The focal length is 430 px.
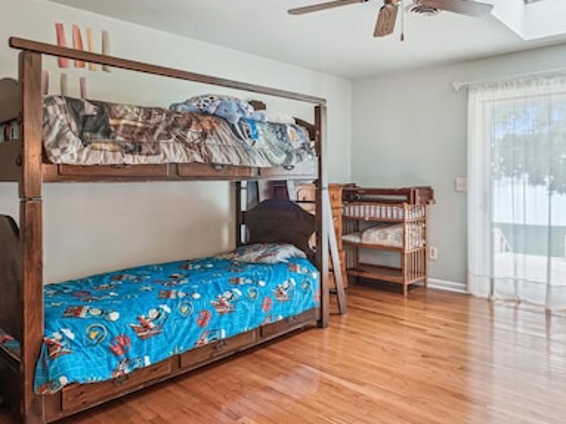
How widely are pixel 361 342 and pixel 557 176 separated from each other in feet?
7.20

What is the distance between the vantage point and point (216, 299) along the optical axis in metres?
2.79

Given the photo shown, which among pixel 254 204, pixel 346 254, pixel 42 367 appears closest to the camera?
pixel 42 367

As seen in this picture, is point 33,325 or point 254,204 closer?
point 33,325

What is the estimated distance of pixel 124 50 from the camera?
333 centimetres

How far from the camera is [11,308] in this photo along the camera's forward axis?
229 centimetres

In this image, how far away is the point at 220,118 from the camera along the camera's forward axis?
2.76 metres

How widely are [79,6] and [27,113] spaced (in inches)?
56.4

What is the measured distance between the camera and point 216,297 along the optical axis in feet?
9.17

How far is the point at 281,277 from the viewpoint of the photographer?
10.6 ft

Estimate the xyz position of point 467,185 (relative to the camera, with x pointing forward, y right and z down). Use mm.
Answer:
(4063, 1845, -264)

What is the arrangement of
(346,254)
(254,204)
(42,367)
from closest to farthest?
(42,367) < (254,204) < (346,254)

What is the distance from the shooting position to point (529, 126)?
3556 millimetres

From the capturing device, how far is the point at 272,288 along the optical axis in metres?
3.12

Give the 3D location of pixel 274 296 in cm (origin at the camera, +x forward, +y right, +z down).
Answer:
(312, -4, 59)

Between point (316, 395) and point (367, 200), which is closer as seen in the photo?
point (316, 395)

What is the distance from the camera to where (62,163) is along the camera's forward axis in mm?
2161

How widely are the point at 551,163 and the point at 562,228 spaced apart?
57 cm

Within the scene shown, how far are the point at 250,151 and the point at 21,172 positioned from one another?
1261mm

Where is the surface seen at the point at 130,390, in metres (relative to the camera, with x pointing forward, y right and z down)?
(2.47, -0.78, 0.94)

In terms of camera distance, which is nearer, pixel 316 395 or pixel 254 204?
pixel 316 395

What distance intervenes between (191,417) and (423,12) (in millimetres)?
2508

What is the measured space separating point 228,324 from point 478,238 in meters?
2.57
